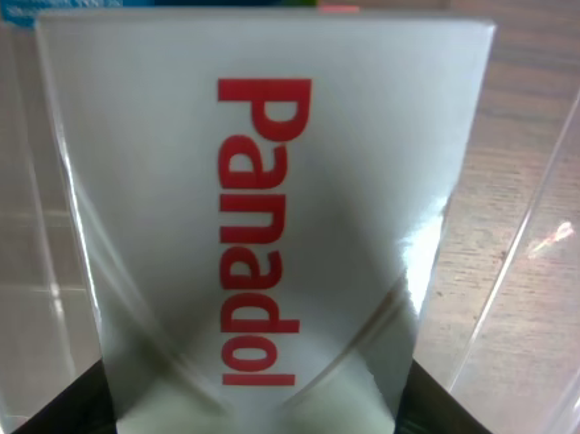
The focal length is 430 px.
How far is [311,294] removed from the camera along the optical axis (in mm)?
63

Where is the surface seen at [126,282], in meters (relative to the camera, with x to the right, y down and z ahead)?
(-0.024, 0.010, 0.059)

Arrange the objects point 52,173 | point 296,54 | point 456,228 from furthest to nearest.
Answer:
point 456,228 > point 52,173 > point 296,54

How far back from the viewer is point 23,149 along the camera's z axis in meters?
0.16

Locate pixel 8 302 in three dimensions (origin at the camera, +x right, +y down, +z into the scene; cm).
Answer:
(-14.3, 4.4, 20.1)

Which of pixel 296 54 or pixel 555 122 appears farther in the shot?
pixel 555 122

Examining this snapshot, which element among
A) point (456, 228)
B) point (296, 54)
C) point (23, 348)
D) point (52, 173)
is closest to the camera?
point (296, 54)

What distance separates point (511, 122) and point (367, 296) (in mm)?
138

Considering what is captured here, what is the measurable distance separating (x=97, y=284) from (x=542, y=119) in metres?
0.17

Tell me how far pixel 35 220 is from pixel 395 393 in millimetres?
172

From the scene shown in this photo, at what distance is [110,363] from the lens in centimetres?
6.6

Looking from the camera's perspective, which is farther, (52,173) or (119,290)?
(52,173)

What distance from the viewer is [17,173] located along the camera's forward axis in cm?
16.8

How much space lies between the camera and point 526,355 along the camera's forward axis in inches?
9.12

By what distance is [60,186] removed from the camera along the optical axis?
17.3 centimetres

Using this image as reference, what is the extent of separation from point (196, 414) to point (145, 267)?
30 mm

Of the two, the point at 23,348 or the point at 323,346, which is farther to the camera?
the point at 23,348

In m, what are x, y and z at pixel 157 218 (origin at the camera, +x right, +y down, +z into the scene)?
(-0.018, 0.000, 0.056)

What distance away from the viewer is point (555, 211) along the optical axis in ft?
0.63

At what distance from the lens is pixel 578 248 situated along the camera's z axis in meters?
0.20

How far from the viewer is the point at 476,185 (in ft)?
0.60

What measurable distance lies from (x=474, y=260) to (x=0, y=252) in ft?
0.72
